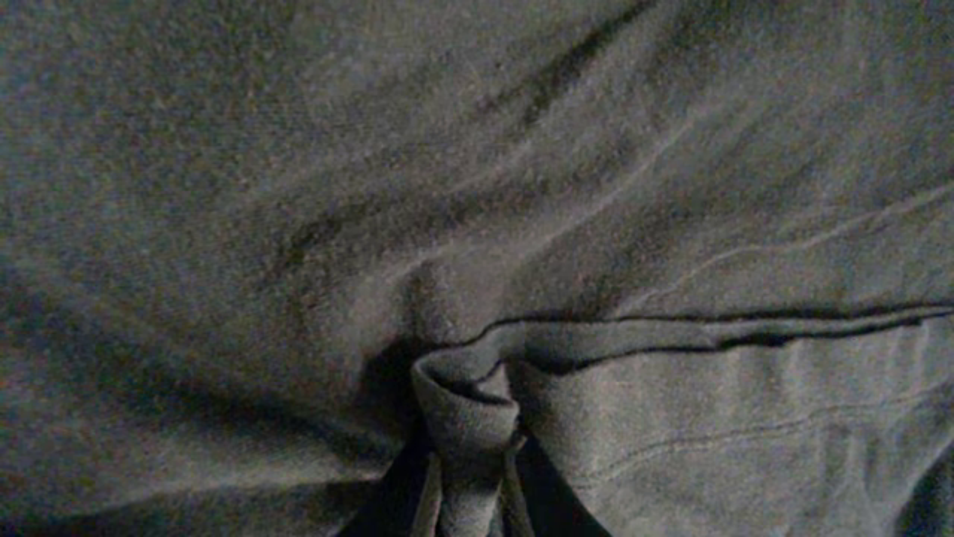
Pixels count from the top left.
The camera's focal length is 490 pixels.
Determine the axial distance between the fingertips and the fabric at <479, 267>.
0.011 metres.
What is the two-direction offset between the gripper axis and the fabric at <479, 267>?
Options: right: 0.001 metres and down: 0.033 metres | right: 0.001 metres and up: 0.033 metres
right: 0.001 metres and up: 0.033 metres
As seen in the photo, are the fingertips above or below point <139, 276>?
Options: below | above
below
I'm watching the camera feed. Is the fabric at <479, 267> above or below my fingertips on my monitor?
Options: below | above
above
